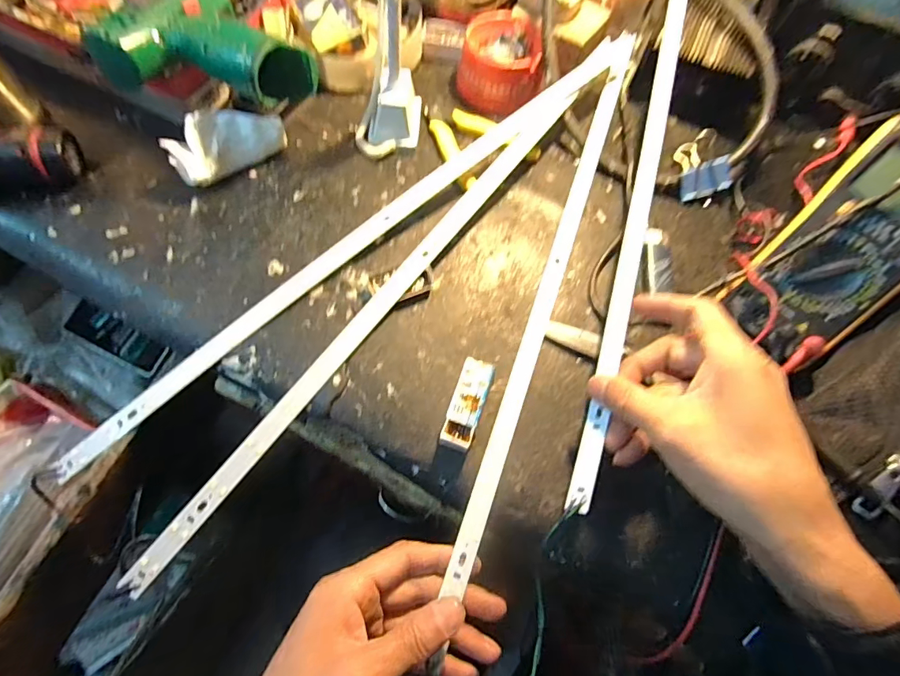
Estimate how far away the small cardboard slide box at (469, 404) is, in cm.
32.4
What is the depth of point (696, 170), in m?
0.411
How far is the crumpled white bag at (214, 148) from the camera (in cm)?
39.3
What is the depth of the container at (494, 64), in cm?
45.2
